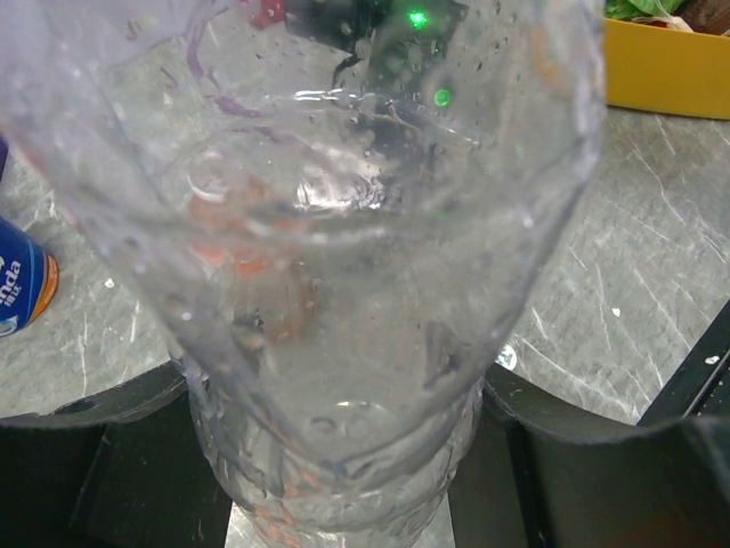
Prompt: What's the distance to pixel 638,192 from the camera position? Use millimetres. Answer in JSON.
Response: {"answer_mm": 510}

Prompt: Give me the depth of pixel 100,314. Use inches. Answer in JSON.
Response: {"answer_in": 16.6}

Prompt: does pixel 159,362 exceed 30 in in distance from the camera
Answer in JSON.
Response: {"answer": false}

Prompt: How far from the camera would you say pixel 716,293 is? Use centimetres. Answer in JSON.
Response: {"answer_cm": 45.5}

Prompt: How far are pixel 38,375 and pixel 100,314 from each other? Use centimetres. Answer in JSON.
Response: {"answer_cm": 7.1}

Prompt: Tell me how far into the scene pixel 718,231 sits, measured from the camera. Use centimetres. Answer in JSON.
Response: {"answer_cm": 49.0}

